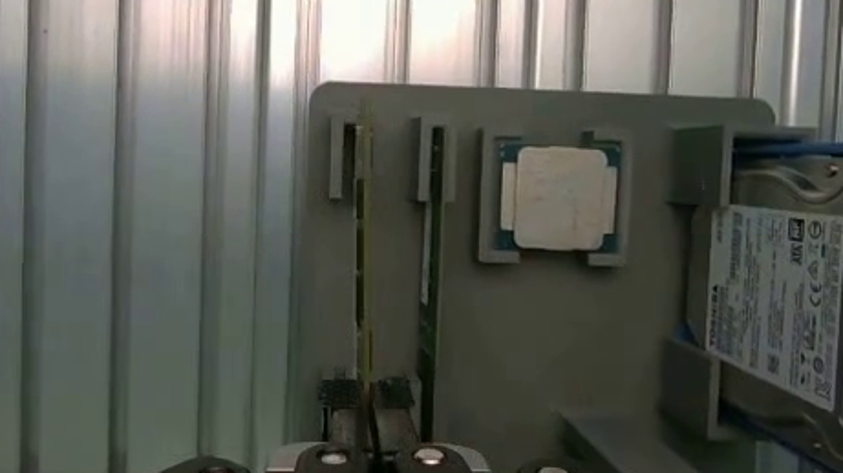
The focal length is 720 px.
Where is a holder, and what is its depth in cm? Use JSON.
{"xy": [531, 338], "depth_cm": 31.6}
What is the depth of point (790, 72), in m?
0.325
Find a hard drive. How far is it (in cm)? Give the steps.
Location: (778, 304)
Edge pixels: (800, 157), (800, 451)
Size in pixels = 451 - 157 = 294 px
Actual size ≈ 10.0 cm
Distance from the camera = focal length * actual size / size in pixels = 720 * 10.0 / 294 = 24.5 cm
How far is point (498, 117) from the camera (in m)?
0.313
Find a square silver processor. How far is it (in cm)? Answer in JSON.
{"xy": [562, 192], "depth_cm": 30.2}
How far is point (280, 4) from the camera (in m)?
0.319
